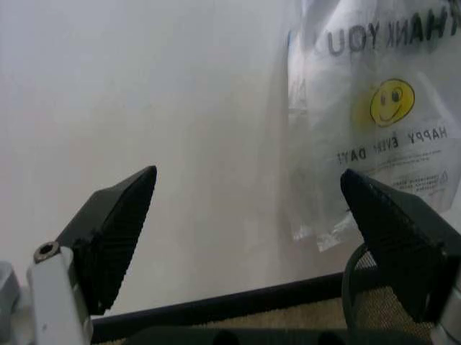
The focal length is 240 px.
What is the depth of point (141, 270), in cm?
48.4
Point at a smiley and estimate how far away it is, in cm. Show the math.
Pixel: (392, 100)
Opposite edges: (377, 89), (404, 116)
Span in pixels = sqrt((404 - 377)**2 + (116 - 89)**2) = 38 px
Physical span ~ 6.5 cm
Distance = focal length * physical span / span in pixels = 240 * 6.5 / 38 = 41.1 cm
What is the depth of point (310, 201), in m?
0.402
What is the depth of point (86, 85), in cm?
37.9
